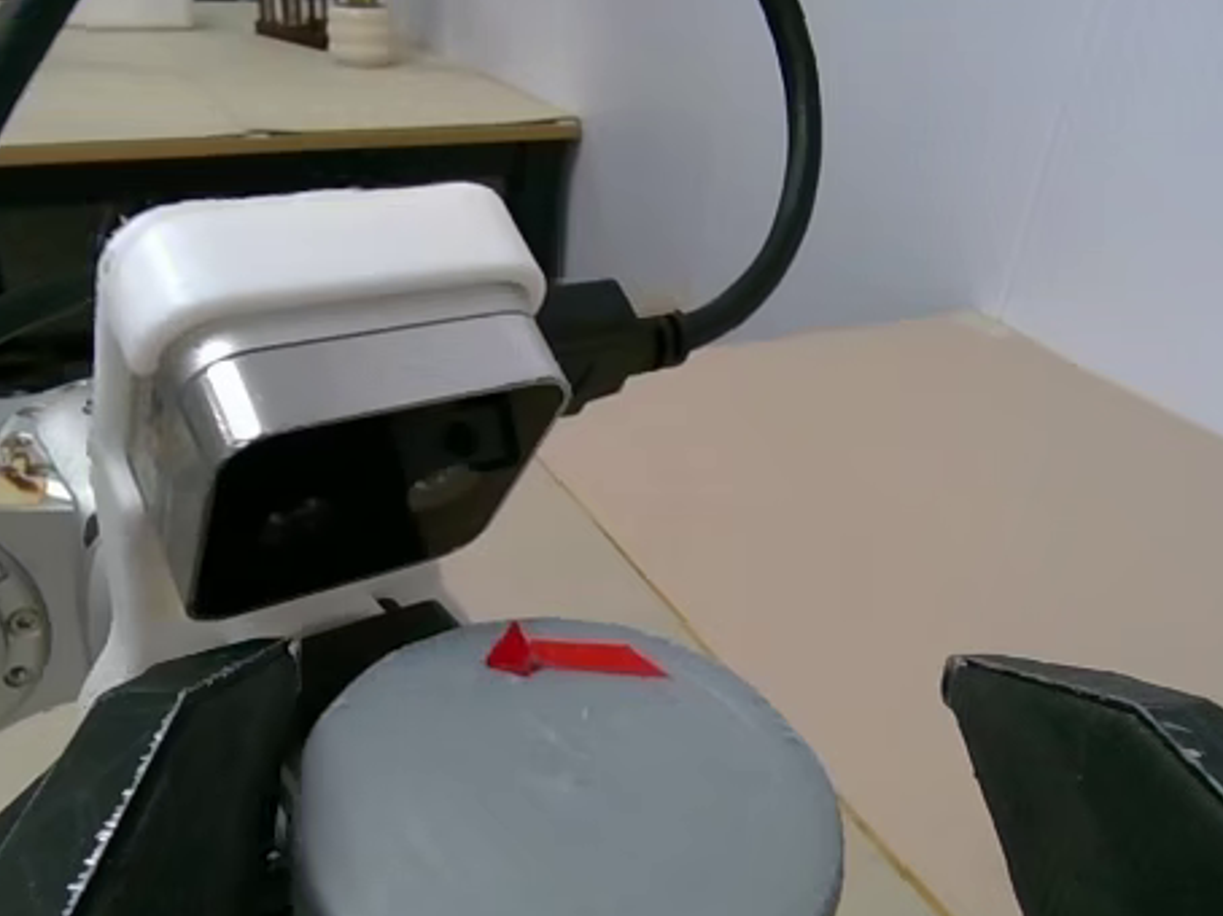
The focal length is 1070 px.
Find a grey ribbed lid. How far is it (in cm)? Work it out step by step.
Pixel: (561, 833)
Edge pixels: (297, 862), (841, 862)
Apparent size = 841 - 297 = 544 px
Actual size ≈ 4.4 cm
Depth = focal length · actual size / apparent size = 1070 · 4.4 / 544 = 8.7 cm
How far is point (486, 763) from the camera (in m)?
0.09
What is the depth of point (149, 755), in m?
0.07
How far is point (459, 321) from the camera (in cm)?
10.8
